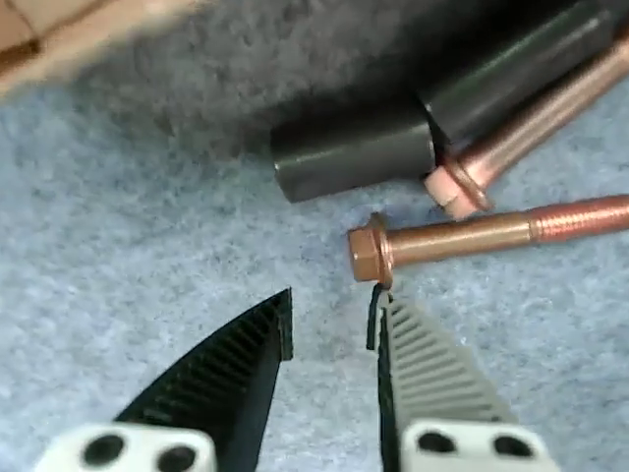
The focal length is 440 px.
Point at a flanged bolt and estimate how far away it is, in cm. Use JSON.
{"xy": [471, 236], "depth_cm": 10.5}
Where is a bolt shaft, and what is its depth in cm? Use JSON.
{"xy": [551, 114], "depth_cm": 8.6}
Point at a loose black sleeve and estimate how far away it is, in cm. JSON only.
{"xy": [353, 157], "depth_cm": 9.1}
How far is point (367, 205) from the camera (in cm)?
11.2
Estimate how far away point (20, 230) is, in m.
0.118
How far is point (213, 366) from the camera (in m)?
0.097
